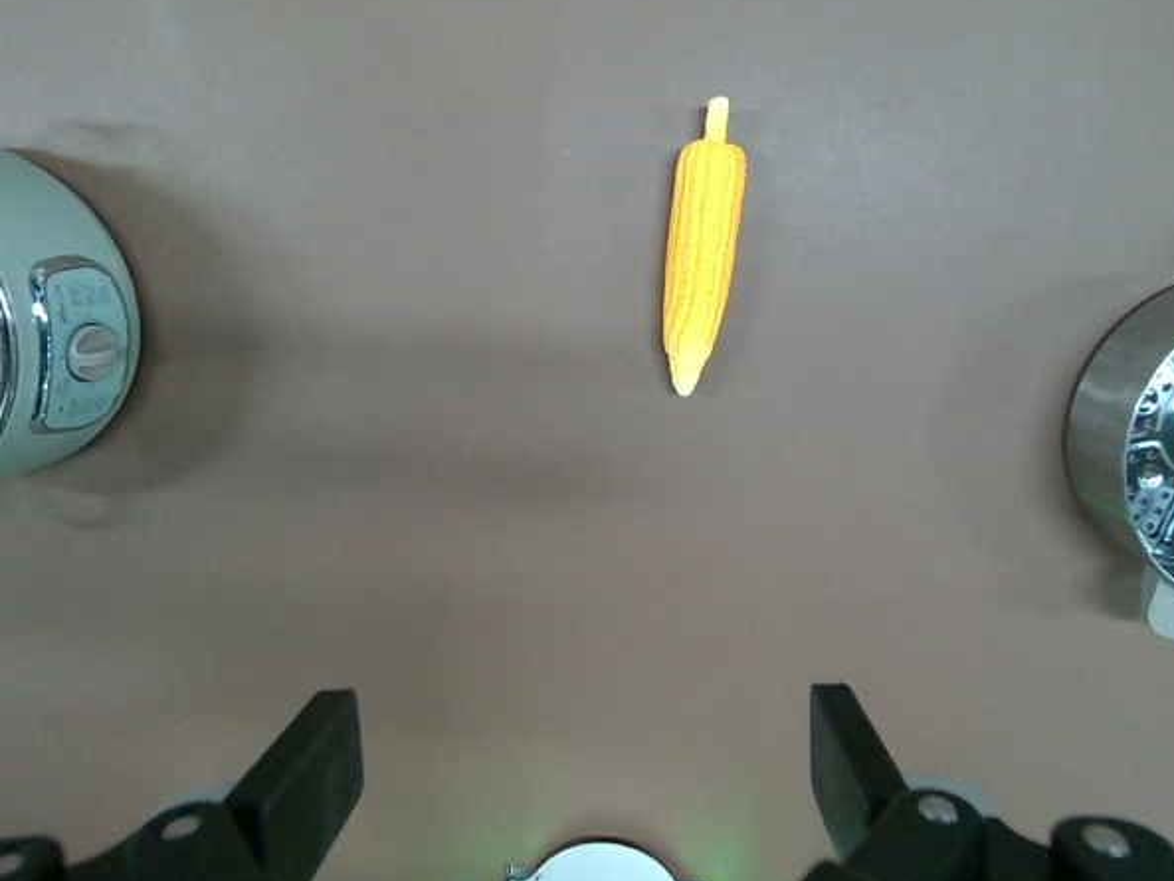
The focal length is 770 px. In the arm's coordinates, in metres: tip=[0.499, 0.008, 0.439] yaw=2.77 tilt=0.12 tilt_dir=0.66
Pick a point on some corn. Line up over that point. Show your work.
Corn: at (709, 177)
Spot straight below the gripper: (652, 371)
Gap right in the picture ≈ 0.041 m
Gap up in the picture ≈ 0.139 m
Picture right, in the arm's axes = (cos(yaw), sin(yaw)) = (cos(2.77), sin(2.77)) = (-0.932, 0.363)
Picture up, in the arm's axes = (-sin(yaw), cos(yaw)) = (-0.363, -0.932)
Move = gap right × picture right + gap up × picture up = 0.041 × (-0.932, 0.363) + 0.139 × (-0.363, -0.932) = (-0.089, -0.115) m
New position = tip + move = (0.499, 0.008) + (-0.089, -0.115) = (0.410, -0.107) m
Distance to move = √((-0.089)² + (-0.115)²) = 0.145 m
Lined up before moving (within 0.02 m)? 0.145 ≥ 0.02, so no
